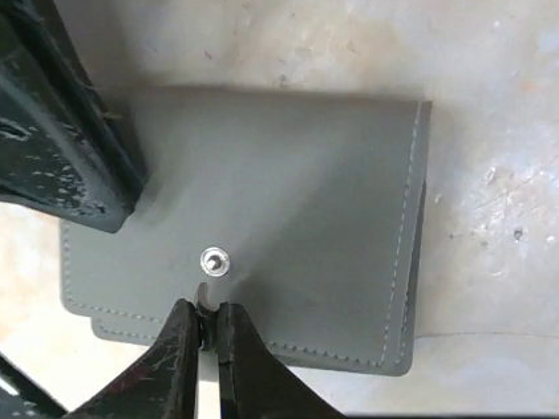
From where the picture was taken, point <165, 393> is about 0.084 metres away.
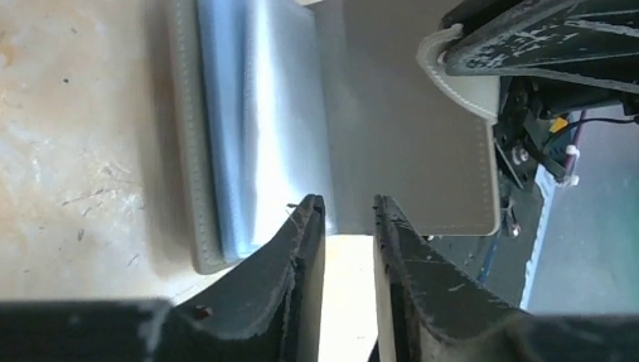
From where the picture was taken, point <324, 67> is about 0.234 metres away.
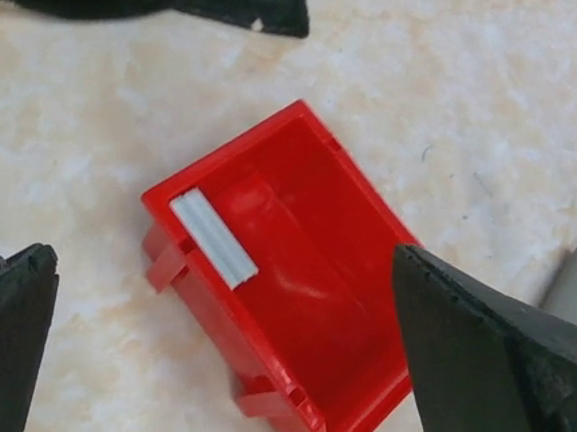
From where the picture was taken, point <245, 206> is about 0.389 metres away.
